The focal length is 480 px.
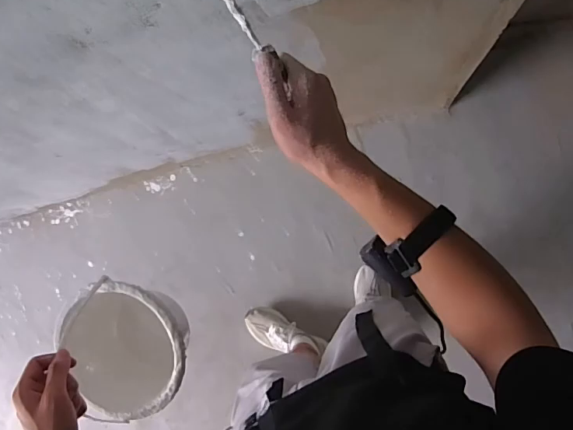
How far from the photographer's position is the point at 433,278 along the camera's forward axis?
1.409 ft

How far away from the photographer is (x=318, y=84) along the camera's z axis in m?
0.461

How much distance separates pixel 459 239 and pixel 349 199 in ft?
0.374

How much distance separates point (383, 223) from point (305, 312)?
3.395ft

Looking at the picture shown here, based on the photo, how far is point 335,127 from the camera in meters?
0.481

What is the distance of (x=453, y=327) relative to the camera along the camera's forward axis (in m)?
0.421

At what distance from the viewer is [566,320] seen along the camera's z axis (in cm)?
134.7

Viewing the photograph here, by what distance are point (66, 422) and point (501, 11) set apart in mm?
861

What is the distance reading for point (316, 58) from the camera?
31.94 inches

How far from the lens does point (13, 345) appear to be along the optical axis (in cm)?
173.4

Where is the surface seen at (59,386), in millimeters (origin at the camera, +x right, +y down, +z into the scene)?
(-212, 159, 392)

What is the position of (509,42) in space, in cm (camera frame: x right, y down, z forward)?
(75.7, -58.5, 140.6)

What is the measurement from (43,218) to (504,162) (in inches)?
65.42

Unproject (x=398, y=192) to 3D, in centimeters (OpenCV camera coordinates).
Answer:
(10.8, -2.3, 45.1)

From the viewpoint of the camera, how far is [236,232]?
1.551 metres

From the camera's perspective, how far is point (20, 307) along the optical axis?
172.1cm

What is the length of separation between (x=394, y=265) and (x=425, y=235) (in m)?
0.049
